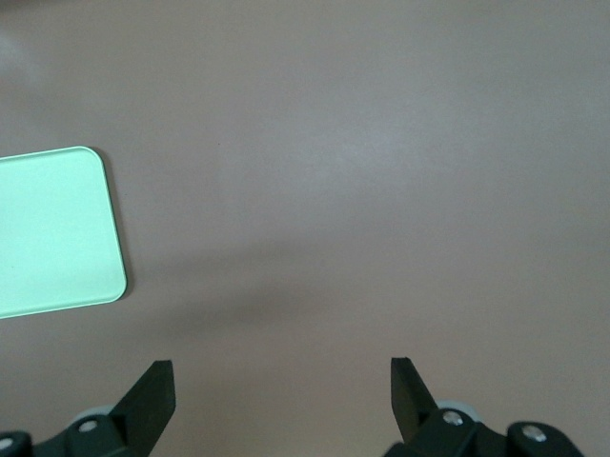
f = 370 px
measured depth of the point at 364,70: 0.600 metres
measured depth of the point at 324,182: 0.619 metres
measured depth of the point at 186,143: 0.611 metres
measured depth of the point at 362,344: 0.648 metres
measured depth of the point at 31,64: 0.596 metres
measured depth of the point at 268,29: 0.593 metres
